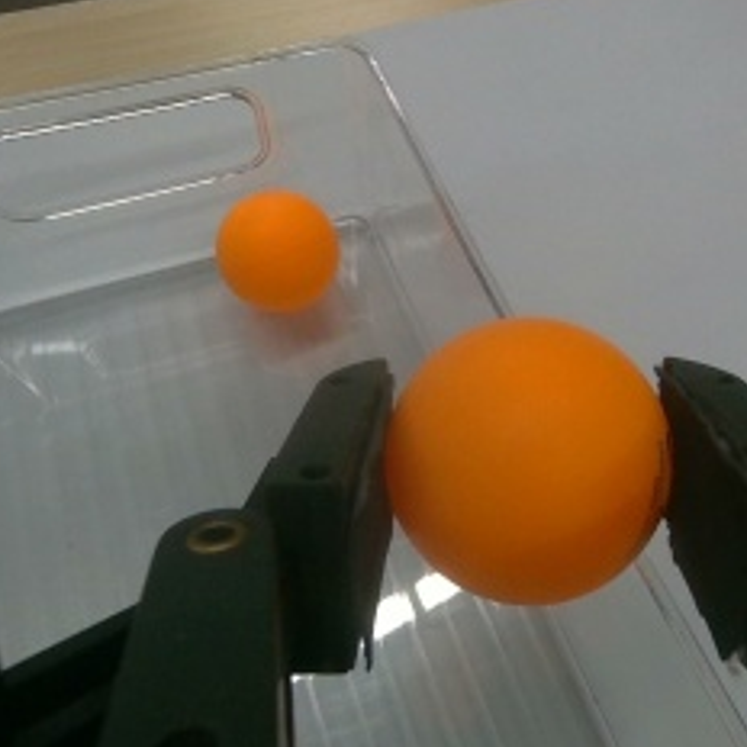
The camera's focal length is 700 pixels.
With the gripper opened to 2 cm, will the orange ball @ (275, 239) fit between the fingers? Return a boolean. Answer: false
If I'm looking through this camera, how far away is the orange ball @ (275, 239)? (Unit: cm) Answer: 21.7 cm
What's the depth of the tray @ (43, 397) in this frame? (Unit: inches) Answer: 8.9 in
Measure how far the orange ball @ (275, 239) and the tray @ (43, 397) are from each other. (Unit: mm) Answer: 93 mm
